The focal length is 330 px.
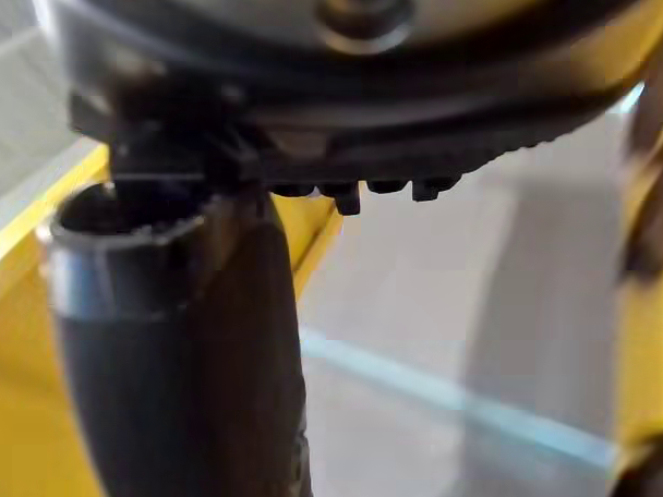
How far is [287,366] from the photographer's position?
0.216 feet

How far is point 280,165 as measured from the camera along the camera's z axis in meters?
0.06

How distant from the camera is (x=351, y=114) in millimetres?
47

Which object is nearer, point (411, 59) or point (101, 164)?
point (411, 59)

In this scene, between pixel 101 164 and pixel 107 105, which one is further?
pixel 101 164

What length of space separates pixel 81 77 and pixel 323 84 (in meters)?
0.03

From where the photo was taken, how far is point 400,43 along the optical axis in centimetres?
4.1

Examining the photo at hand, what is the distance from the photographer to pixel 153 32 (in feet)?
0.13

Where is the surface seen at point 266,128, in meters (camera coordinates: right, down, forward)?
(-0.009, -0.017, 0.048)

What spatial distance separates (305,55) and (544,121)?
0.118 ft

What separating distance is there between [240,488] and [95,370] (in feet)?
0.11

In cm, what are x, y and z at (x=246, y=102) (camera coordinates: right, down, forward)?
(-1.1, -1.9, 4.5)

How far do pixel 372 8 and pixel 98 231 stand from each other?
0.05 meters

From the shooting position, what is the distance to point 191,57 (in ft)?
0.14

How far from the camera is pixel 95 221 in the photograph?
49 millimetres

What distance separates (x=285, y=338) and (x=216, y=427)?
0.02 meters

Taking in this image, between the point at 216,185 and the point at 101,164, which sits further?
the point at 101,164

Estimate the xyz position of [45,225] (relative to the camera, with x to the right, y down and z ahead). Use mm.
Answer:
(-37, -3, 43)

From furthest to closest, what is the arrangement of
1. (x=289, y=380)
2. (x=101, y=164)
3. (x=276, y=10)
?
1. (x=101, y=164)
2. (x=289, y=380)
3. (x=276, y=10)

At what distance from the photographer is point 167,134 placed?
0.05m

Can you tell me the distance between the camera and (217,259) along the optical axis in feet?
0.16

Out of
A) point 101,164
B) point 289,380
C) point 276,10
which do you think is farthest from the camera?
point 101,164
